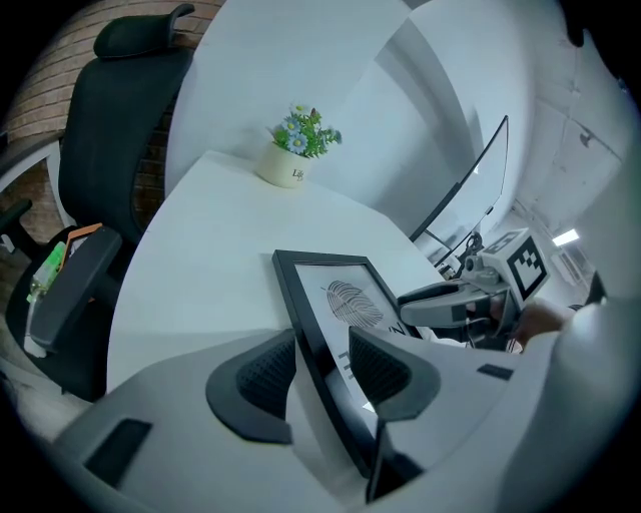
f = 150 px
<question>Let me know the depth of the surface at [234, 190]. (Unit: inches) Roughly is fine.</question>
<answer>8 inches.</answer>
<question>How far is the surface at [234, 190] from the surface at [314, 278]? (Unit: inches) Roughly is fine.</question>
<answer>7 inches.</answer>
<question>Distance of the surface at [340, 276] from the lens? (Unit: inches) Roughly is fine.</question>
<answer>7 inches.</answer>
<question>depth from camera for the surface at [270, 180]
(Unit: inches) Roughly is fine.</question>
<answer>12 inches.</answer>
